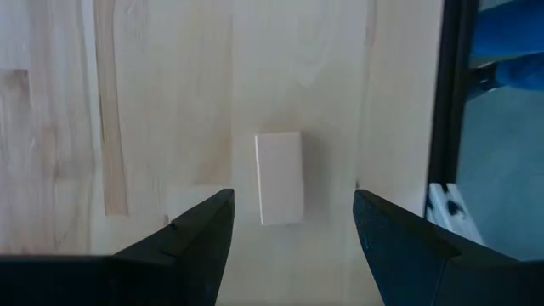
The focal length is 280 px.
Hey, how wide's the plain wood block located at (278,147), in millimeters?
29 mm

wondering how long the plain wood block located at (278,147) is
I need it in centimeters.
6.2 cm

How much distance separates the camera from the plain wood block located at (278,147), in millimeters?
184 mm

